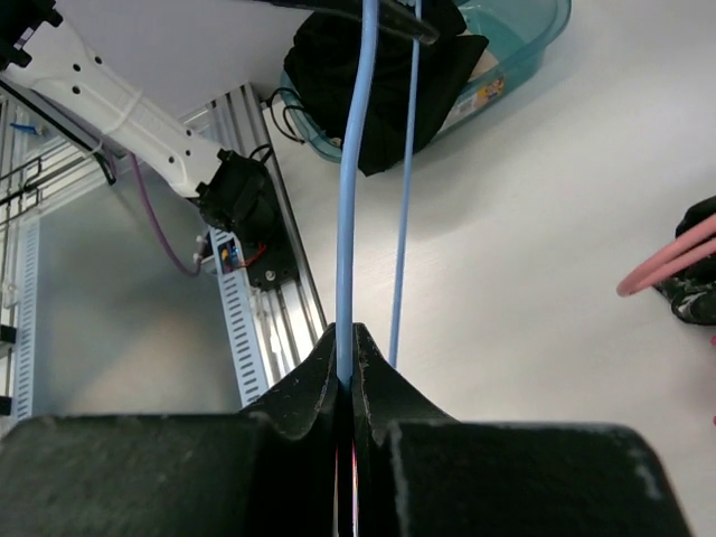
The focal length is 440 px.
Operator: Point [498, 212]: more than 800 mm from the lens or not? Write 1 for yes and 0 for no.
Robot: 0
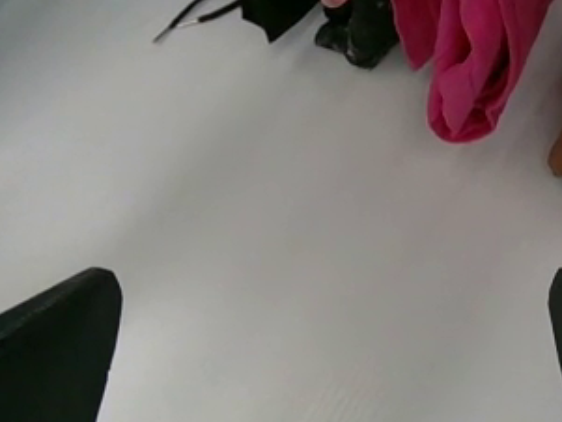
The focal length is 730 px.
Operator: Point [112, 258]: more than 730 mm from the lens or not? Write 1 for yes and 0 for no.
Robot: 0
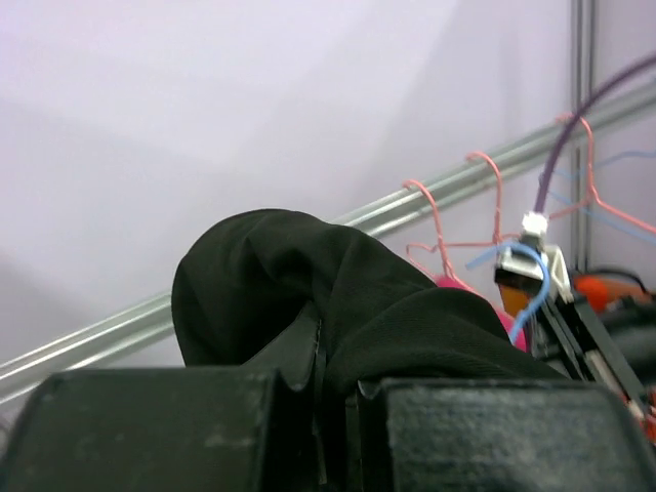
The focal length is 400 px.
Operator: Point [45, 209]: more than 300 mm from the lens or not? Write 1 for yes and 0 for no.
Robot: 1
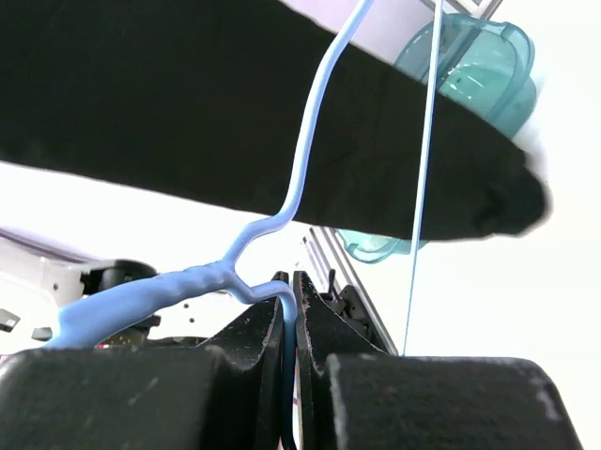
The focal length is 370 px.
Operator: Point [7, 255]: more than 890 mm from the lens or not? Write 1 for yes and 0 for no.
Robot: 0
